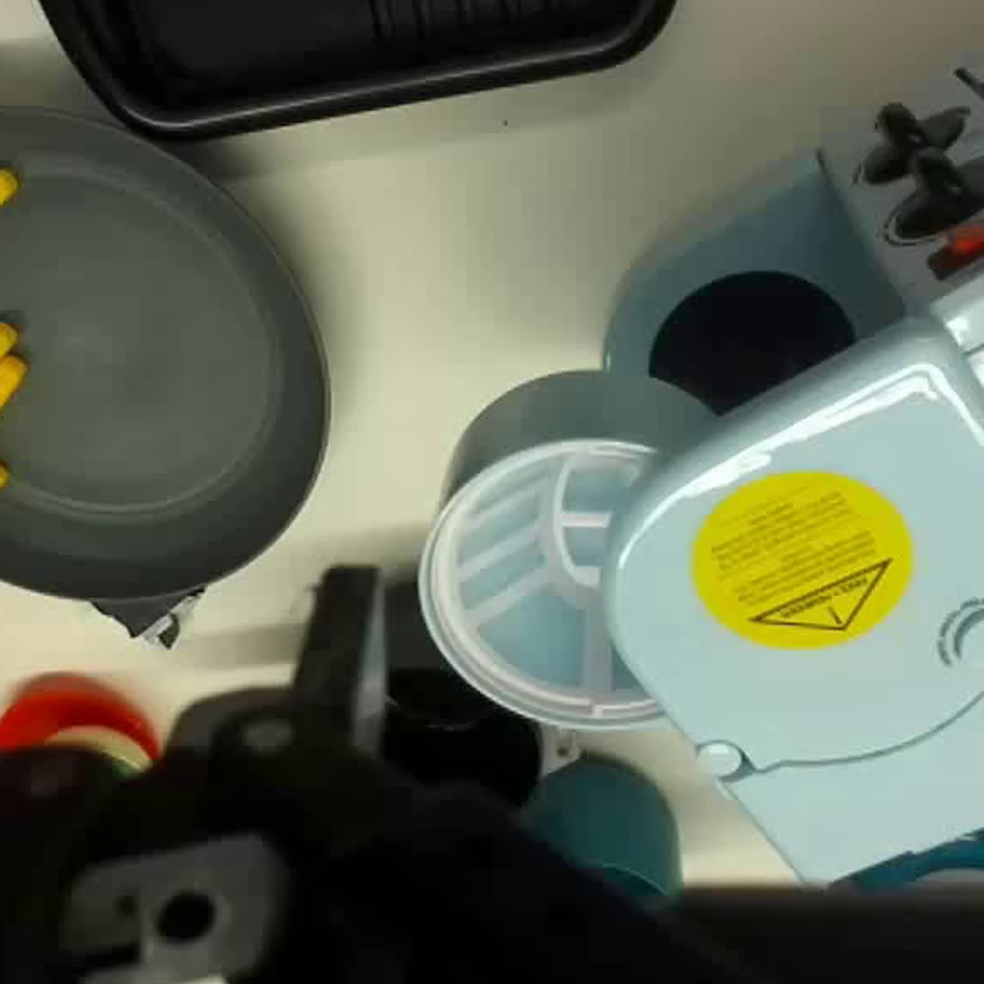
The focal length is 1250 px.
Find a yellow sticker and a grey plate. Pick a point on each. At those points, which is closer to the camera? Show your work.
Yellow sticker: at (802, 545), depth ≈ 37.5 cm
Grey plate: at (160, 426), depth ≈ 63.5 cm
Comparison: 37.5 < 63.5
Closer to the camera: yellow sticker
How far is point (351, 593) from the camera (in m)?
0.148
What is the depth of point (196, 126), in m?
0.536
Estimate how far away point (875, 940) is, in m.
0.092
